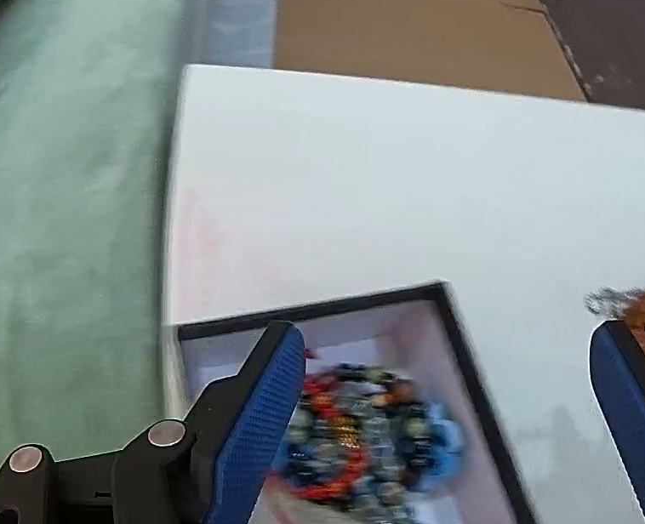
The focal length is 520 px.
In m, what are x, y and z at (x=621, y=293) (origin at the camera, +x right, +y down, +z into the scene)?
(0.176, 0.023, 0.276)

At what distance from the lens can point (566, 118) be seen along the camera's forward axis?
0.332m

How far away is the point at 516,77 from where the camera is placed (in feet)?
3.264

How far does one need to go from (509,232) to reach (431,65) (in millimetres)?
784

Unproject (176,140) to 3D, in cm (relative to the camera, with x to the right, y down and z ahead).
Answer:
(-8.0, -6.2, 26.9)

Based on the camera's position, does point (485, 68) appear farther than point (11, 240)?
Yes

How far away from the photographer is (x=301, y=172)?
10.82 inches

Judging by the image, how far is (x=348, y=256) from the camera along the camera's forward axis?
0.259 metres

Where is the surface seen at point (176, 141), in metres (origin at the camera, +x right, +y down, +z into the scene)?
(-0.080, -0.061, 0.269)

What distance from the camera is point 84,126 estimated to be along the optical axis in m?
0.267

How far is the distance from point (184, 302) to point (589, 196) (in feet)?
0.824

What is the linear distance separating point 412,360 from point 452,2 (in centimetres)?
109.1

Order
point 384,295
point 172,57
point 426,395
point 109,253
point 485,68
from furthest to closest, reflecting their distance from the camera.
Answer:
point 485,68 > point 172,57 > point 109,253 > point 426,395 > point 384,295

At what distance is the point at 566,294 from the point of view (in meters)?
0.270

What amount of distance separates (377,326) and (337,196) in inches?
3.25

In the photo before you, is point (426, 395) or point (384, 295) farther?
point (426, 395)

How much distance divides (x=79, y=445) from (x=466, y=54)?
1.032 meters

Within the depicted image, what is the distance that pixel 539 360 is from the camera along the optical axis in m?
0.251

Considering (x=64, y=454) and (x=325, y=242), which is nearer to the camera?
(x=64, y=454)

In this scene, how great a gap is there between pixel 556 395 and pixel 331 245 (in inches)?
5.41

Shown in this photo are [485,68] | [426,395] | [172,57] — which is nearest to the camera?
[426,395]

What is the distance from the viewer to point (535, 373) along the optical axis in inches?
9.73

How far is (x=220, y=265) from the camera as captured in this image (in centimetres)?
24.4
